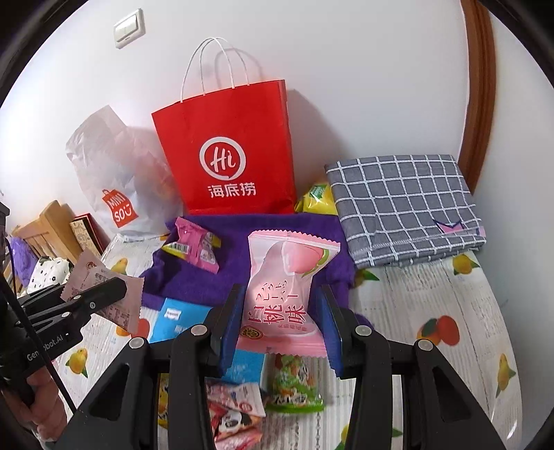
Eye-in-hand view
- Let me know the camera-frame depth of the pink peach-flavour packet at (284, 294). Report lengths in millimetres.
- 109 millimetres
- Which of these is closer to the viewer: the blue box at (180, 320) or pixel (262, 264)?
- pixel (262, 264)
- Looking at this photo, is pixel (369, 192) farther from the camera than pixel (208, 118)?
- yes
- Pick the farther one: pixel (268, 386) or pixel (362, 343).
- pixel (268, 386)
